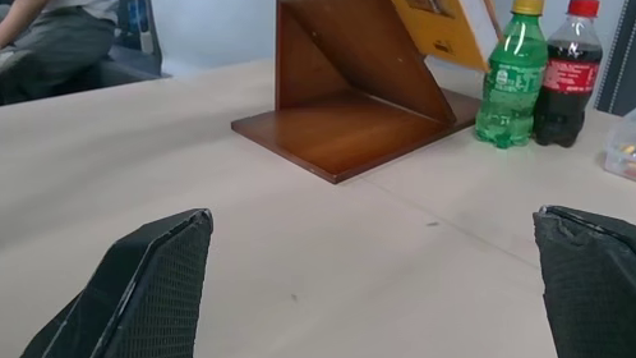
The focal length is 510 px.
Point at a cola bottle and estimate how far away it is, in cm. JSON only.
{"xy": [575, 47], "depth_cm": 52.5}
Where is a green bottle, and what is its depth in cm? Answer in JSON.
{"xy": [517, 63], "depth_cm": 51.9}
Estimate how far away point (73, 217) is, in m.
0.404
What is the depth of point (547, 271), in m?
0.097
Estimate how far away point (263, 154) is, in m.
0.521
